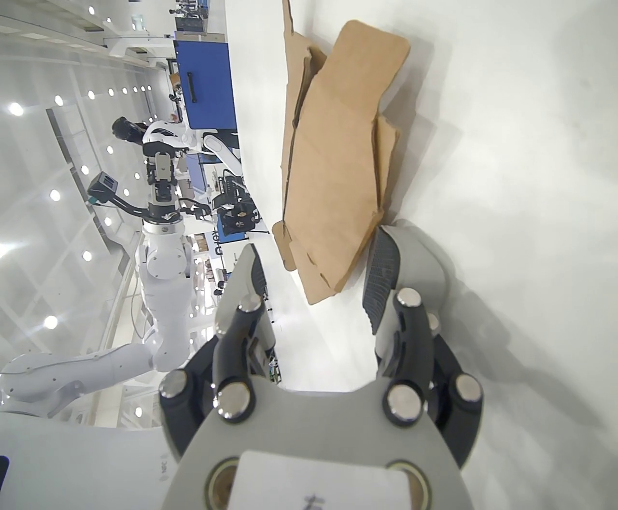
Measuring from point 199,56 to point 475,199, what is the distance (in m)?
1.533

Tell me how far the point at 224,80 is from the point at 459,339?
1.537 m

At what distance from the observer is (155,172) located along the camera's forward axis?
1.325ft

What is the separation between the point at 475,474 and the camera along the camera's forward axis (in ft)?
0.303

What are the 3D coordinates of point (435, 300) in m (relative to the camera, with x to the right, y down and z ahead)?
(0.044, 0.021, 0.086)

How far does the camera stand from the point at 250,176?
19.94 inches

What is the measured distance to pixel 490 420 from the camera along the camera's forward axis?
0.084 metres

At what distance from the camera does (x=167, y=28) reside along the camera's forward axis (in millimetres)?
4607

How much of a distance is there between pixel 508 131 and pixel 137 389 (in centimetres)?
605.3

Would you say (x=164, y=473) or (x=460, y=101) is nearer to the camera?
(x=460, y=101)

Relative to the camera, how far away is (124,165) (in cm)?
560.3

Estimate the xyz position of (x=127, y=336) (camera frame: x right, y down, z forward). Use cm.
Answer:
(-415.3, 202.3, 481.2)

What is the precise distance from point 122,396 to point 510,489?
603.7 centimetres

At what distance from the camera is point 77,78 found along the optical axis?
4163mm

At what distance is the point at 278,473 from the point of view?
4.5 centimetres

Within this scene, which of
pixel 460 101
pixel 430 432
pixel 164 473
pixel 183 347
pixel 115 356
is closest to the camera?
pixel 430 432

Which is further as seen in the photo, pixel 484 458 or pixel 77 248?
pixel 77 248

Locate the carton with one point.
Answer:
(333, 159)
